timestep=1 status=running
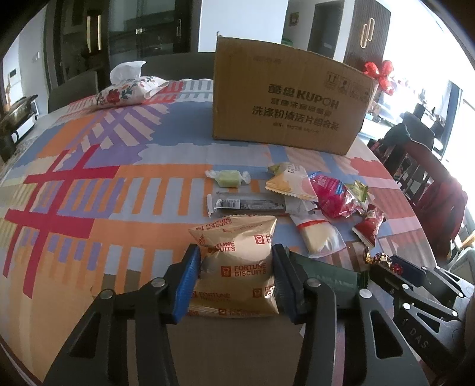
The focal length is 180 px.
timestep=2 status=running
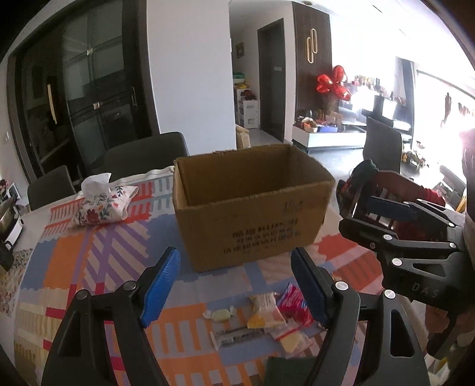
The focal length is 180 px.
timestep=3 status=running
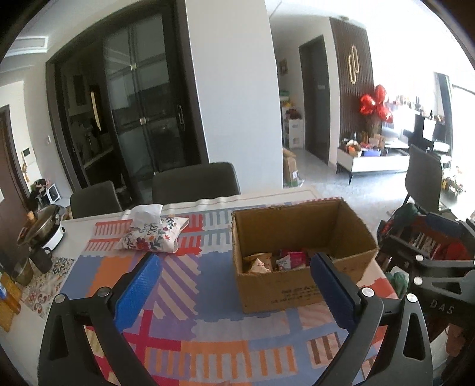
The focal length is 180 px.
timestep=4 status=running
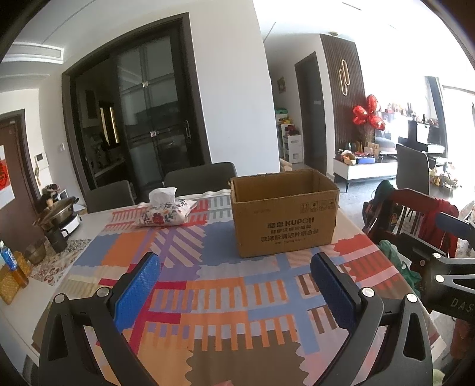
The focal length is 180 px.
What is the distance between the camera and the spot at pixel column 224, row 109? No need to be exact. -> 1337 millimetres
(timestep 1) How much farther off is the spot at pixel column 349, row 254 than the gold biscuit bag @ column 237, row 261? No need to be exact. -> 44 millimetres
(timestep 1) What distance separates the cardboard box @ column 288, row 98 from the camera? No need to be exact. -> 197 millimetres
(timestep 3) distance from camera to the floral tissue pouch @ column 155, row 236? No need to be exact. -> 453 millimetres
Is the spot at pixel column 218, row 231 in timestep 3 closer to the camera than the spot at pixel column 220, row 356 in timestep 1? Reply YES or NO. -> NO
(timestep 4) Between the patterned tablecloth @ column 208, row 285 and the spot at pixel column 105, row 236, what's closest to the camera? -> the patterned tablecloth @ column 208, row 285
